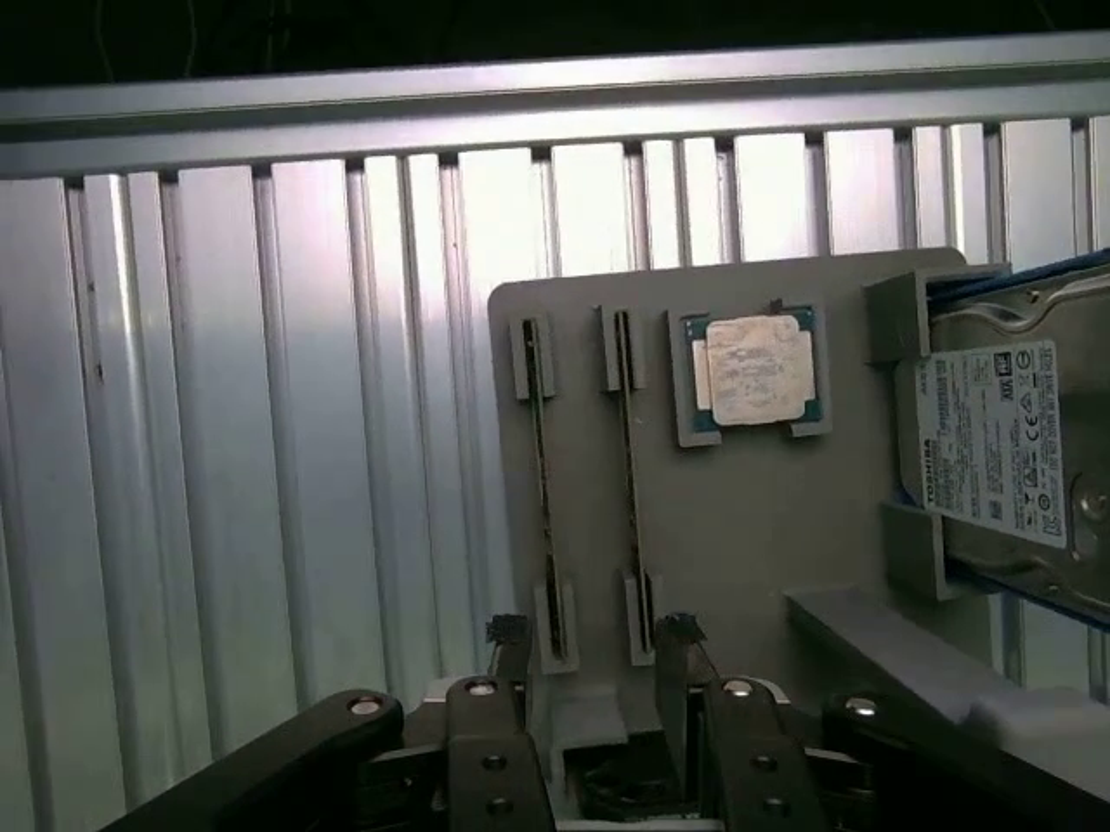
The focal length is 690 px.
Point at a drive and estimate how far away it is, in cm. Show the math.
Location: (998, 451)
Endpoints: (1002, 276), (1002, 585)
Span in pixels = 585 - 276 = 309 px
True span ≈ 10.5 cm
Depth = focal length × true span / span in pixels = 690 × 10.5 / 309 = 23.4 cm
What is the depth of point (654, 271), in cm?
29.0
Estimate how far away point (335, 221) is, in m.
0.29
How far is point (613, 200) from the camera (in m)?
0.29
